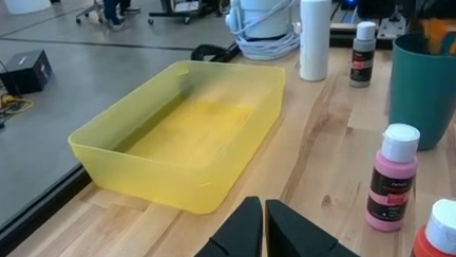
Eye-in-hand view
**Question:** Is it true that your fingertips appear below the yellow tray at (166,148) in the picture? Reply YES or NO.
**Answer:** YES

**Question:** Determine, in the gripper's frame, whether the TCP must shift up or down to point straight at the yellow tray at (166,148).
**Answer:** down

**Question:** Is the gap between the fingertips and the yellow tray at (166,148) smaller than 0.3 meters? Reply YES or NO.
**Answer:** NO

